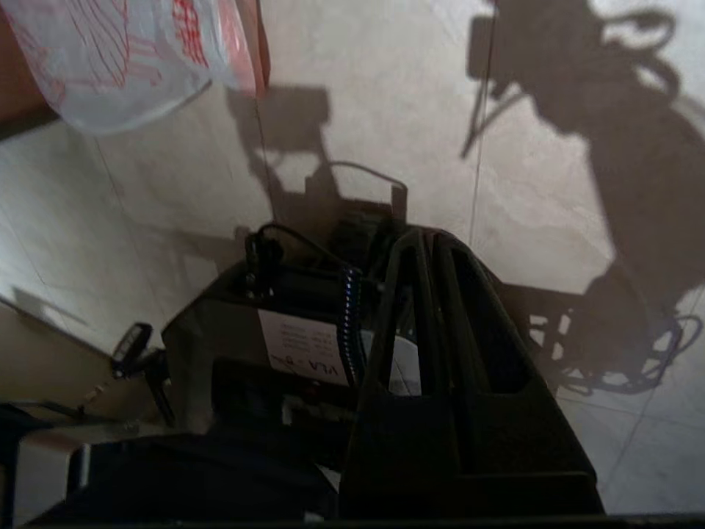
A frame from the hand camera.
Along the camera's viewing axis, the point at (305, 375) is 21.4 inches out.
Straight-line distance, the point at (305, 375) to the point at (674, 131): 19.4 inches.
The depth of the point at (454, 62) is 20.9 inches.
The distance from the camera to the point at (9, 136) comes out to 26.6 inches.
